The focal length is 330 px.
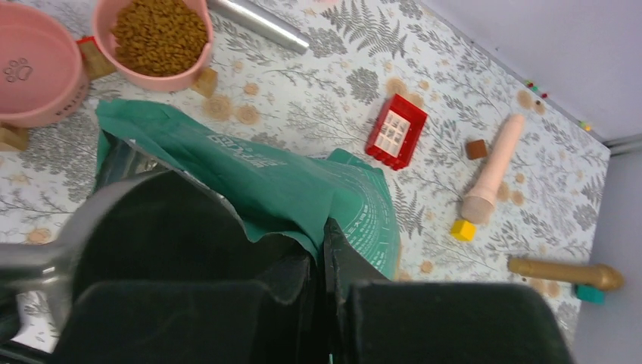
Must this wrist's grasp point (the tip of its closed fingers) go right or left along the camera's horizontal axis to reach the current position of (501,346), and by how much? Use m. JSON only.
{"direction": "right", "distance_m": 0.017}

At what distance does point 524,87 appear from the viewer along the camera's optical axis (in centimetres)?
64.8

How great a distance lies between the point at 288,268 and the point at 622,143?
899 millimetres

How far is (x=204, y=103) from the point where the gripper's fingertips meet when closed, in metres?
0.35

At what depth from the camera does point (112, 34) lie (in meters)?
0.39

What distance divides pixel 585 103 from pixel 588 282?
13.99 inches

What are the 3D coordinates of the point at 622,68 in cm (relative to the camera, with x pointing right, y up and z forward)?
(52.0, 20.4, 56.5)

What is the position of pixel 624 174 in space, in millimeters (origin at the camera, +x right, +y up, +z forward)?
(631, 23, 681)

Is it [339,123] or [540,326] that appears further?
[339,123]

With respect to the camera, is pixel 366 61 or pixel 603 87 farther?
pixel 603 87

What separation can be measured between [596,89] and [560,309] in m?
0.42

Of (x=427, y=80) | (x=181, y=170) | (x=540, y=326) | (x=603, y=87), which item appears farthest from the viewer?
(x=603, y=87)

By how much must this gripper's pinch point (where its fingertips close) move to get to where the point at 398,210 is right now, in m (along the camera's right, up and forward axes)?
(0.117, -0.020, 0.361)

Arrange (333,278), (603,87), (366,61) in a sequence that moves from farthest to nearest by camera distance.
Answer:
(603,87) > (366,61) > (333,278)

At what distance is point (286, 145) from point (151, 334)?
443mm

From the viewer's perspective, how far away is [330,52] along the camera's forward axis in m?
0.51

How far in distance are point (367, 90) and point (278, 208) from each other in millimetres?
451

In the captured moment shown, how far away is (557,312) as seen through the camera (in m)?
0.58

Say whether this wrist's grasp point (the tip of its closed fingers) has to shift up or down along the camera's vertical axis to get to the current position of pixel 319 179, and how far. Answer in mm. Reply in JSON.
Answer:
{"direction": "up", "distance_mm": 21}

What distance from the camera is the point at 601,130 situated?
2.307 feet

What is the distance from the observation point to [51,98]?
357 millimetres

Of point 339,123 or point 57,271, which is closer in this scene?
point 57,271

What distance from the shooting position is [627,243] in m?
0.62

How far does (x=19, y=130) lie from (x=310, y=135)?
1.106ft

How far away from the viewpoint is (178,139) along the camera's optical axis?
0.13 meters

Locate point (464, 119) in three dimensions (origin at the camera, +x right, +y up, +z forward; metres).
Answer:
(0.251, 0.118, 0.583)

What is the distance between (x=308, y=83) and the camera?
49.3cm
